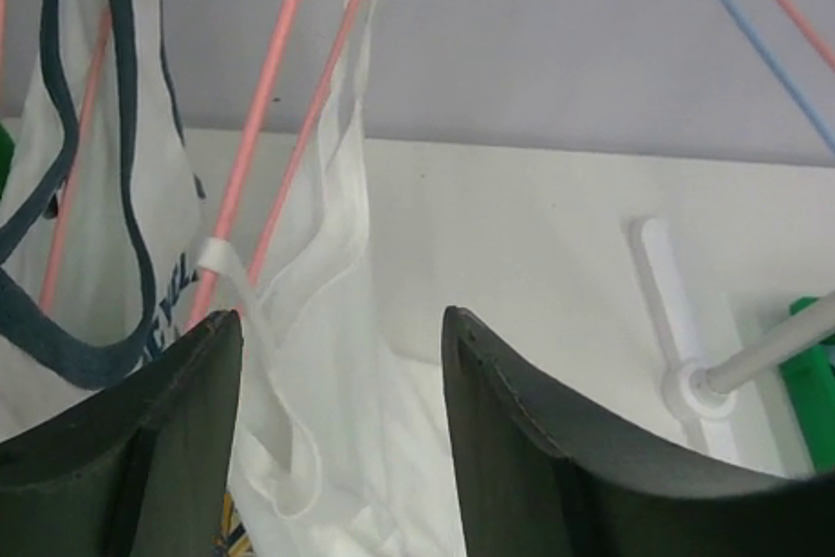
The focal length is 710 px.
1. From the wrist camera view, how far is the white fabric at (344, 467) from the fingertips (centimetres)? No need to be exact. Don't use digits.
thirty-five centimetres
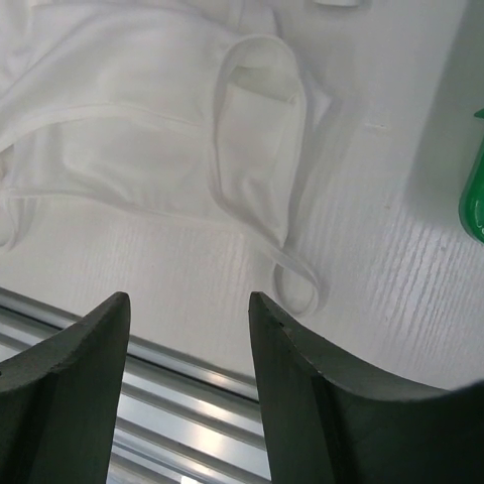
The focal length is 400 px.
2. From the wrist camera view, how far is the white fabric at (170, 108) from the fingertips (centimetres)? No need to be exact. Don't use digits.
fifteen centimetres
